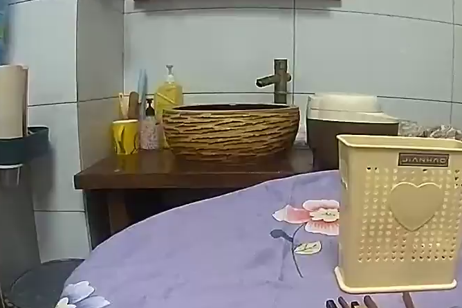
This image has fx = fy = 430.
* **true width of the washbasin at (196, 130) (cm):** 13.9
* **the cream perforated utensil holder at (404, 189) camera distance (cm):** 39.0
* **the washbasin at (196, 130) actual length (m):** 0.345
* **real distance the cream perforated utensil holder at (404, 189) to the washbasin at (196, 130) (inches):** 28.2
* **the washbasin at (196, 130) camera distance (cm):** 101.8
